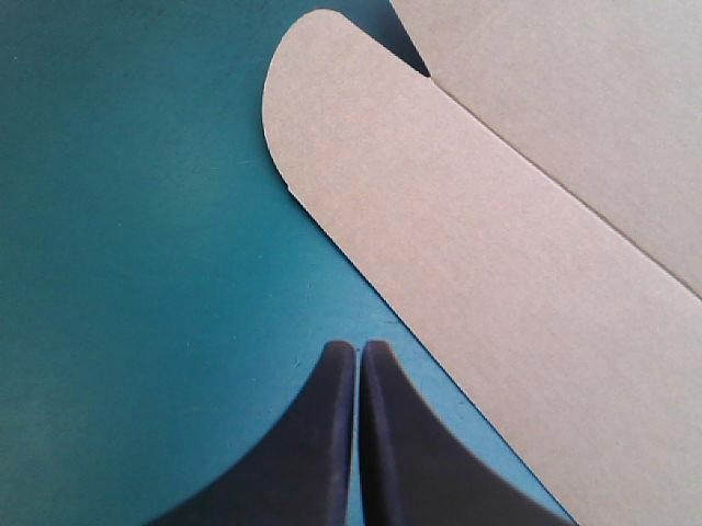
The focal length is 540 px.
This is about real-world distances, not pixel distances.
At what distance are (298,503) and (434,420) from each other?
3.1 centimetres

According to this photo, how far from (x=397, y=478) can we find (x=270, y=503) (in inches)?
0.66

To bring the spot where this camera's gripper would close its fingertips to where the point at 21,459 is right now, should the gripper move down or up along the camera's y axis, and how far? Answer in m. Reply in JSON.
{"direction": "down", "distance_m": 0.060}

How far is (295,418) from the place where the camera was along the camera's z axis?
0.086 m

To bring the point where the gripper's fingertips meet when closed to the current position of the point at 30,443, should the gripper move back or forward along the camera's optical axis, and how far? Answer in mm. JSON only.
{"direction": "forward", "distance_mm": 106}

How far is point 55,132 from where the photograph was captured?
0.316 metres

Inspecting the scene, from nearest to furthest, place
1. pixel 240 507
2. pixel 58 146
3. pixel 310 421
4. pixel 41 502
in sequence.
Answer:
1. pixel 240 507
2. pixel 310 421
3. pixel 41 502
4. pixel 58 146

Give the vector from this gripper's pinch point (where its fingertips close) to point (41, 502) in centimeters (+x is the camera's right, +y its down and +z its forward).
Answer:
(-12.4, 7.3, 9.5)

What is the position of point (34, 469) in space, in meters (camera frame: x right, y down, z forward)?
(-0.129, 0.095, 0.223)

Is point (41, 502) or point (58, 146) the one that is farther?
point (58, 146)

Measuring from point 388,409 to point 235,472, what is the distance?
28mm

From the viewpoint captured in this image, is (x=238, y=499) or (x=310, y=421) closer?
(x=238, y=499)

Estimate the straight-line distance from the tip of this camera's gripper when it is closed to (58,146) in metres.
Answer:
0.264

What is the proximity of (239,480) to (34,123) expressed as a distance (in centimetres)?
31.9

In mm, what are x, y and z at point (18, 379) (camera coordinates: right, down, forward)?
(-147, 63, 243)

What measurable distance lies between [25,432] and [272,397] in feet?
0.343

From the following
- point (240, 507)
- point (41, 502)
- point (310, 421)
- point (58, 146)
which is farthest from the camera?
point (58, 146)

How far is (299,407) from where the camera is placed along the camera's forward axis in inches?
3.52

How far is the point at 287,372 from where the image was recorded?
24.0cm

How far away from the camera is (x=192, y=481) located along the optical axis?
0.220m

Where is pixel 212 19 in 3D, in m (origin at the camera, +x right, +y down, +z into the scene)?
(-0.090, -0.144, 0.360)

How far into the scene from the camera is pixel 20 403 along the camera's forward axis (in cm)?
23.7

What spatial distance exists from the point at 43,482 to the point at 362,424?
186 mm

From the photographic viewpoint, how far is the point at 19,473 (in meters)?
0.222

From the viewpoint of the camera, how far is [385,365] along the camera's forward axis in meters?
0.105

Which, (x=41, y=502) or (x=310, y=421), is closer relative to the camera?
(x=310, y=421)

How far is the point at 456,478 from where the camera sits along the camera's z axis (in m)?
0.070
